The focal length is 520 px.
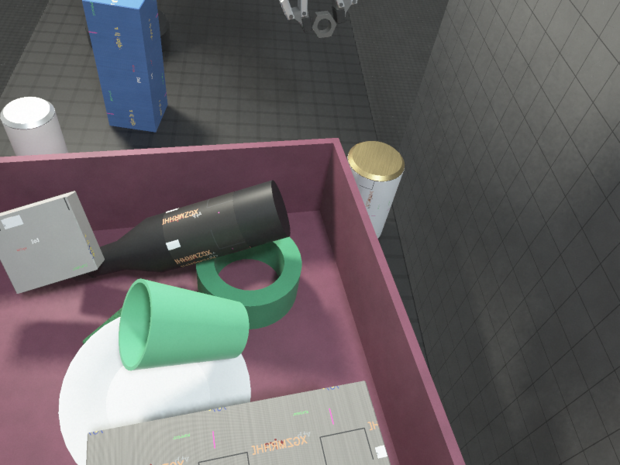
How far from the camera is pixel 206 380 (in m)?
0.484

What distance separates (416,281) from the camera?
1.343 meters

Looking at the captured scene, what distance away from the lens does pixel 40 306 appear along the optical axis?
0.551 meters

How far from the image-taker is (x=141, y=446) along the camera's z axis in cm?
36.1

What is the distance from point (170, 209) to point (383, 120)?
54.99 inches

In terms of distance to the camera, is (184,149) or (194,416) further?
(184,149)

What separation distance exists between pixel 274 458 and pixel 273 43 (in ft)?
2.516

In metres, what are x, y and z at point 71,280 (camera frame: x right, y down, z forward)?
(-0.265, 0.053, 0.576)

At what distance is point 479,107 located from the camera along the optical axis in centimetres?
101.3

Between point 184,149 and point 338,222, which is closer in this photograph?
point 184,149

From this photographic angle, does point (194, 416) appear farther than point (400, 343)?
No

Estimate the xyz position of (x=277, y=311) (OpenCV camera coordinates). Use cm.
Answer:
(-3.5, 8.6, 55.8)

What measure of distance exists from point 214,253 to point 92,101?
40.8 centimetres

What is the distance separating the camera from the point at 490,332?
945 mm

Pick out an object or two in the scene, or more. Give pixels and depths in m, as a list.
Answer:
- box [47, 242]: 0.493 m
- nut [331, 24]: 0.594 m
- bottle [199, 232]: 0.505 m
- cup [178, 327]: 0.405 m

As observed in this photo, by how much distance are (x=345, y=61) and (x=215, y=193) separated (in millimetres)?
443

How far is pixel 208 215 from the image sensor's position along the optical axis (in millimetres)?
506

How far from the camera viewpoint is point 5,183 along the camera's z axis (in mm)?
539
